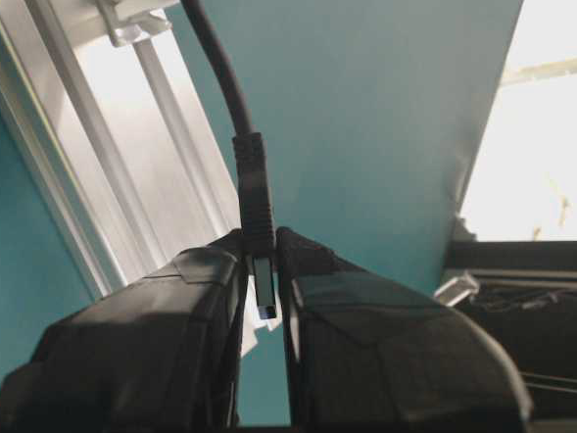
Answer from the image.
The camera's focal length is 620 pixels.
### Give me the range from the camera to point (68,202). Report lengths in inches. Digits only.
8.0

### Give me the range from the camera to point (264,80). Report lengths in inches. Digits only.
11.4

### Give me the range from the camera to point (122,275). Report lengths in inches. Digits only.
8.1

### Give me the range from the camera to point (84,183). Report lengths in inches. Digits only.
7.7

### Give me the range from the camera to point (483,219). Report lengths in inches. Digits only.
17.2

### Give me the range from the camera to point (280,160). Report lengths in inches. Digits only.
11.7

